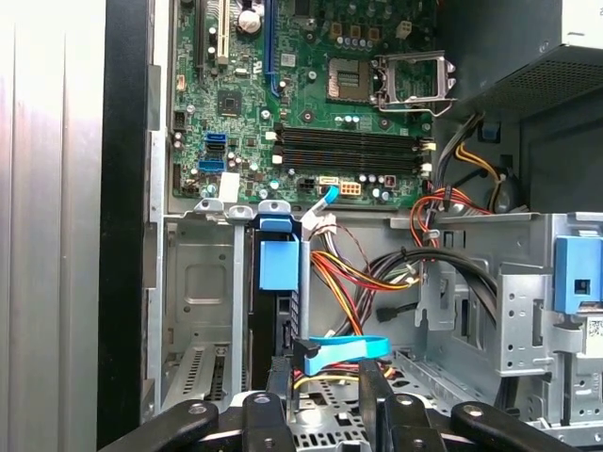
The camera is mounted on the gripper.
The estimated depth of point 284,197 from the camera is 34.5 centimetres.
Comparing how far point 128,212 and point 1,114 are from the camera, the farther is point 1,114.
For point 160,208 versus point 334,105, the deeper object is point 334,105.
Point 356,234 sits 37.1 centimetres from the camera.
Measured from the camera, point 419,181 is 36.9 centimetres away.
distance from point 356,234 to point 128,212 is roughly 24.0 centimetres
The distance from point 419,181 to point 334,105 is 11.2 centimetres.
